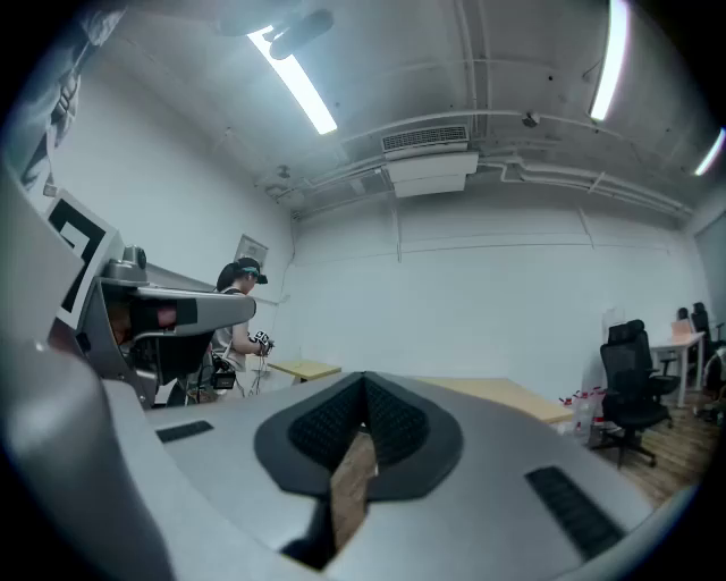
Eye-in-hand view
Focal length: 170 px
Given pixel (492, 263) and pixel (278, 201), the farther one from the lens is pixel (278, 201).
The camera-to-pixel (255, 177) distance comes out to 1.70 m.
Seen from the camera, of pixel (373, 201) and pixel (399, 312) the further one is pixel (373, 201).
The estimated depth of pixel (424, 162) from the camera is 1.31 m.
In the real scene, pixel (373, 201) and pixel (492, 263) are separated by 1.57 m, point to point.
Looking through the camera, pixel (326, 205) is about 2.24 m away.
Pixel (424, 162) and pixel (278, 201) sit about 1.92 m from each other.
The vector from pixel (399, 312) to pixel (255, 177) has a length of 2.36 m.
